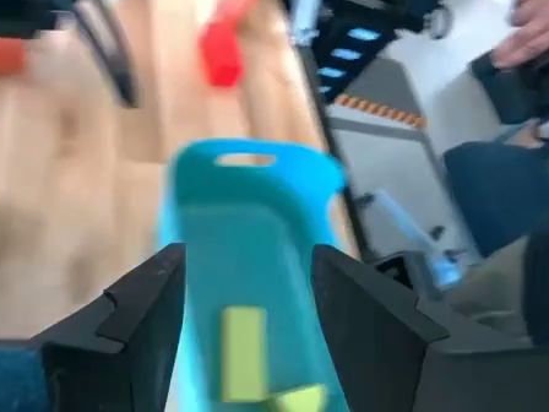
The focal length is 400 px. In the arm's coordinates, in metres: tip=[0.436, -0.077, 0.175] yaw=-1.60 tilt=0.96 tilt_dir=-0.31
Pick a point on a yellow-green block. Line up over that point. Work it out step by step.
Yellow-green block: at (245, 385)
Where the gripper would land: (131, 366)
Error right in the picture ≈ 0.074 m
Error up in the picture ≈ -0.010 m
Picture right, in the arm's axes = (cos(yaw), sin(yaw)) = (cos(-1.60), sin(-1.60)) = (-0.029, -1.000)
Picture up, in the arm's axes = (-sin(yaw), cos(yaw)) = (1.000, -0.029)
Move = error right × picture right + error up × picture up = 0.074 × (-0.029, -1.000) + (-0.010) × (1.000, -0.029) = (-0.012, -0.074) m
Target = tip + move = (0.436, -0.077) + (-0.012, -0.074) = (0.424, -0.151) m
Distance to move = √((-0.012)² + (-0.074)²) = 0.075 m
Lined up before the move (within 0.02 m)? 0.075 ≥ 0.02, so no
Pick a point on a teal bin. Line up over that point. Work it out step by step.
Teal bin: at (245, 211)
Where the gripper would land: (131, 366)
Error right in the picture ≈ 0.083 m
Error up in the picture ≈ 0.129 m
Picture right, in the arm's axes = (cos(yaw), sin(yaw)) = (cos(-1.60), sin(-1.60)) = (-0.029, -1.000)
Picture up, in the arm's axes = (-sin(yaw), cos(yaw)) = (1.000, -0.029)
Move = error right × picture right + error up × picture up = 0.083 × (-0.029, -1.000) + 0.129 × (1.000, -0.029) = (0.127, -0.087) m
Target = tip + move = (0.436, -0.077) + (0.127, -0.087) = (0.563, -0.164) m
Distance to move = √(0.127² + (-0.087)²) = 0.154 m
Lined up before the move (within 0.02 m)? 0.154 ≥ 0.02, so no
